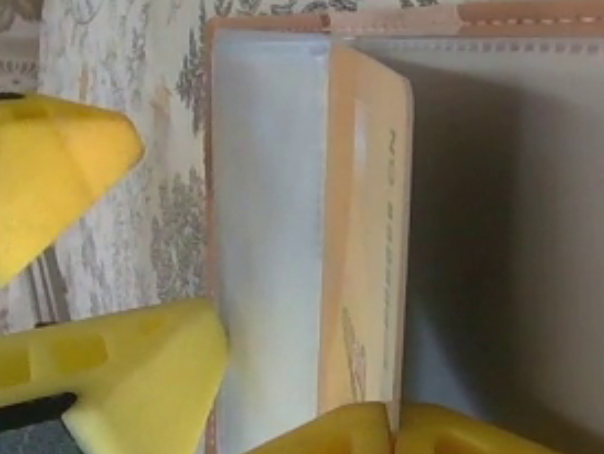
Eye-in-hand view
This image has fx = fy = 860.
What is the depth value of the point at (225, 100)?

The camera is 0.170 metres from the point at (225, 100).

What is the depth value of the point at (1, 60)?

The camera is 0.637 metres from the point at (1, 60).

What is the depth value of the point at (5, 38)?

The camera is 0.631 metres from the point at (5, 38).

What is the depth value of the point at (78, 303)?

The camera is 0.415 metres from the point at (78, 303).

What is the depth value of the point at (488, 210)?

The camera is 0.101 metres from the point at (488, 210).

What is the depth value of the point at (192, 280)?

The camera is 0.238 metres from the point at (192, 280).

